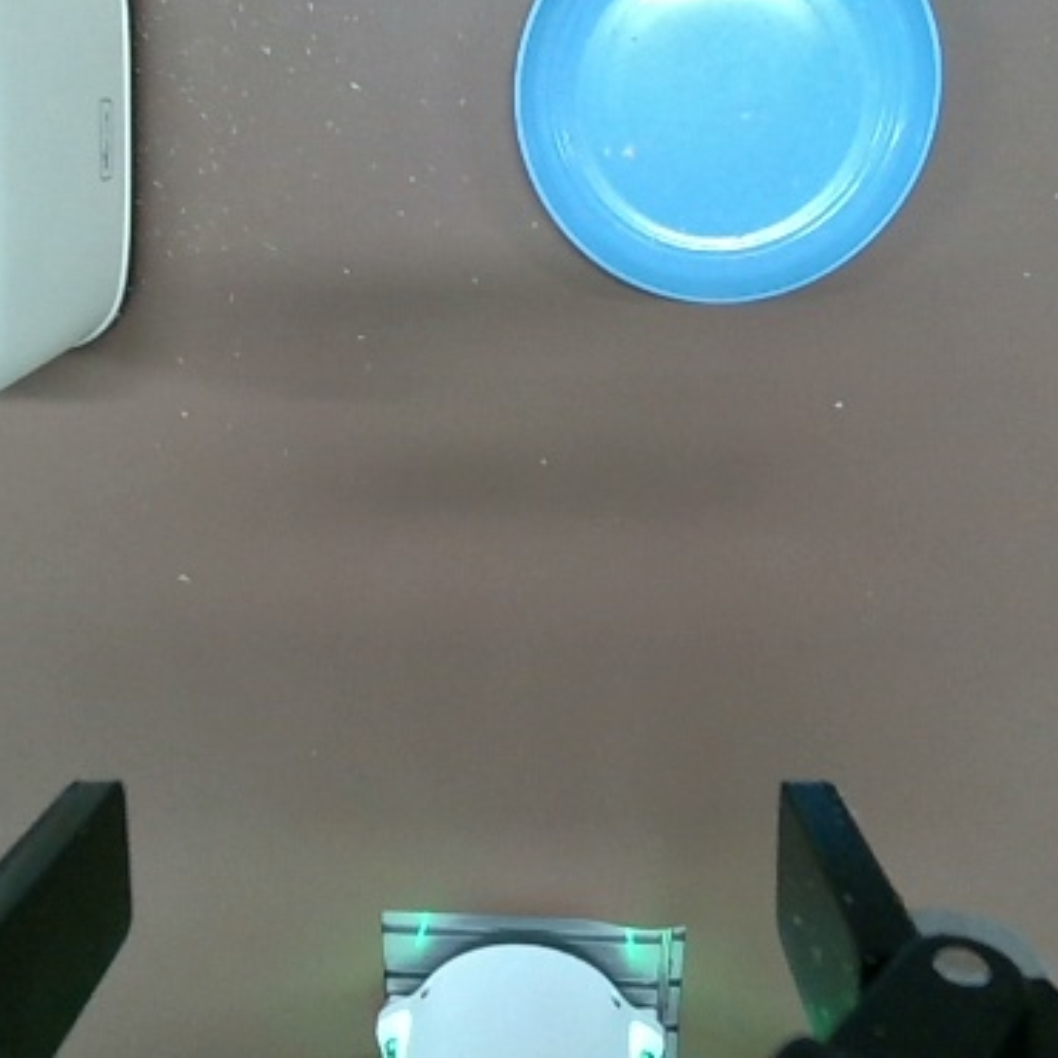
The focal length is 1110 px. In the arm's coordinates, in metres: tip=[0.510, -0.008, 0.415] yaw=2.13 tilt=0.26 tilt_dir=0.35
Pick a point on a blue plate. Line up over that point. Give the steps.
Blue plate: at (729, 55)
Going straight down, the gripper lands at: (552, 226)
Error right in the image ≈ 0.085 m
Error up in the image ≈ 0.083 m
Image right, in the arm's axes = (cos(yaw), sin(yaw)) = (cos(2.13), sin(2.13)) = (-0.531, 0.848)
Image up, in the arm's axes = (-sin(yaw), cos(yaw)) = (-0.848, -0.531)
Move = error right × image right + error up × image up = 0.085 × (-0.531, 0.848) + 0.083 × (-0.848, -0.531) = (-0.116, 0.028) m
Goal = tip + move = (0.510, -0.008) + (-0.116, 0.028) = (0.394, 0.020) m
Length of the move = √((-0.116)² + 0.028²) = 0.119 m
Lined up before moving (within 0.02 m)? 0.119 ≥ 0.02, so no
